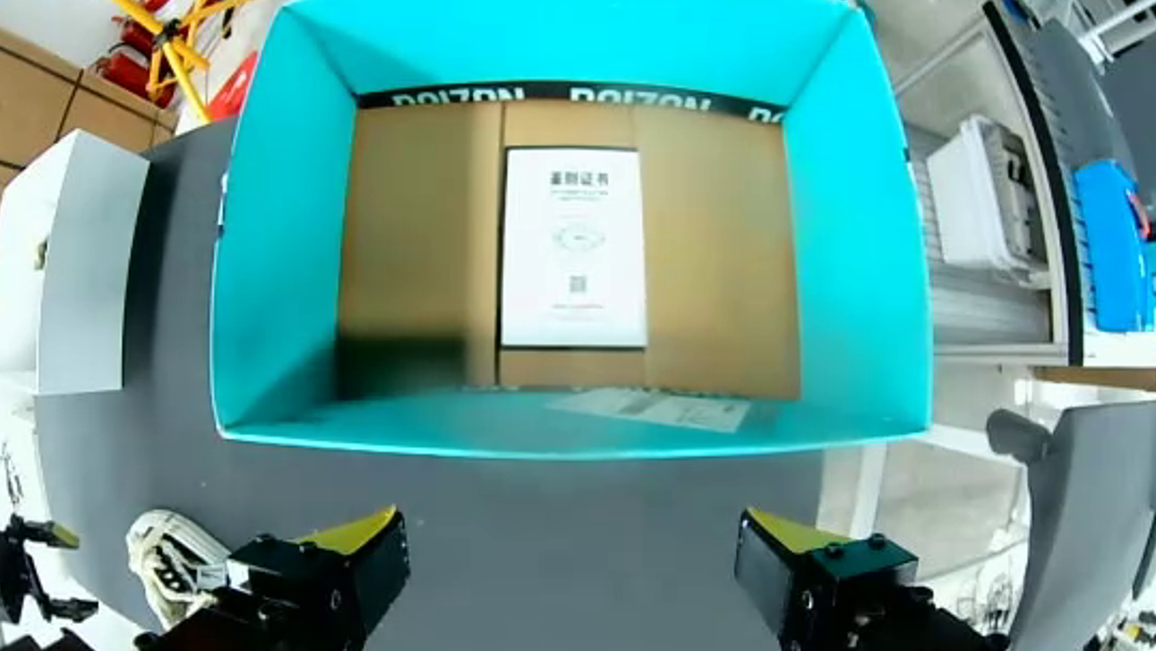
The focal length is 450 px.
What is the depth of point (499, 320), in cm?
34.4
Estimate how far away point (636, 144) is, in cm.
34.3
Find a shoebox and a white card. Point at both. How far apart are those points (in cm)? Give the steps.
Shoebox: at (275, 219), depth: about 24.0 cm
White card: at (574, 249), depth: about 34.5 cm
Difference in the image plane: about 19.7 cm
Depth difference = 34.5 - 24.0 = 10.5 cm
Straight-line distance = sqrt(difference in the image plane^2 + depth difference^2) = sqrt(19.7^2 + 10.5^2) = 22.3 cm
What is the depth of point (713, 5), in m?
0.222
